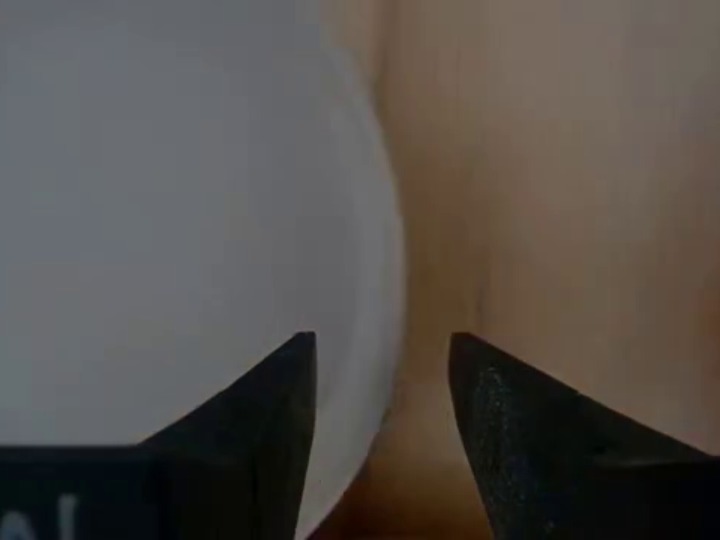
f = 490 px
Is the surface at <306, 374> nearer the camera than the surface at <641, 279>, or is it the reverse? -> Should be the surface at <306, 374>.
Could you figure out which of the surface at <270, 443> and the surface at <315, 506> is farther away? -> The surface at <315, 506>, by depth.
The surface at <20, 399> vs the surface at <210, 33>: is the first one nearer the camera? -> no
